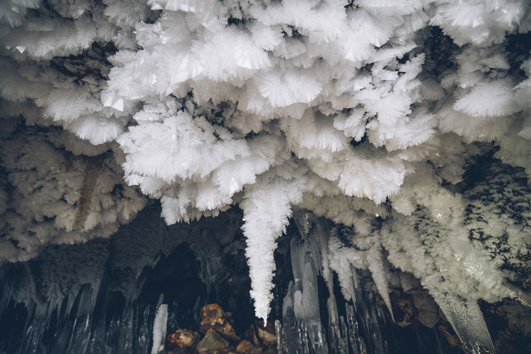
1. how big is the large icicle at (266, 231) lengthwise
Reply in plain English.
The estimate for the length of the large icicle at (266, 231) is 410 mm.
